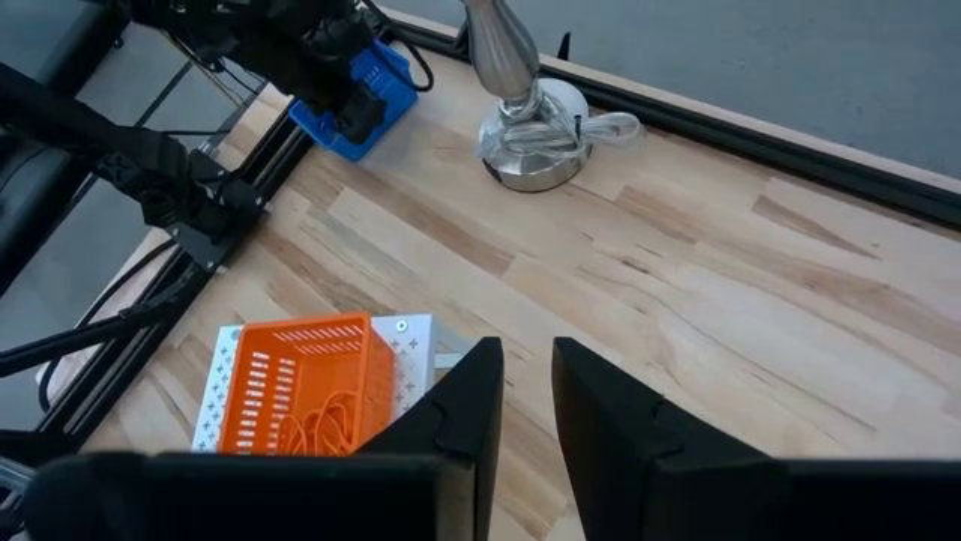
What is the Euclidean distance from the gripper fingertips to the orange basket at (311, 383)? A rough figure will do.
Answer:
32 cm
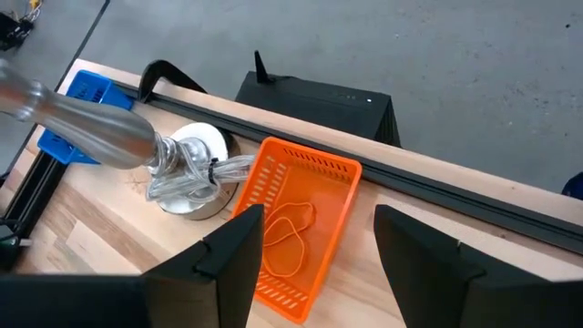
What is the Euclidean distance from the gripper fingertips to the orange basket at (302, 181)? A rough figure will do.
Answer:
24 cm
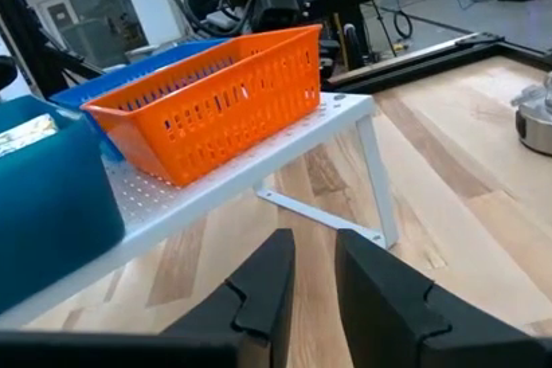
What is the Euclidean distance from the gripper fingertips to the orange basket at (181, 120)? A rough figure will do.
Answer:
17 cm
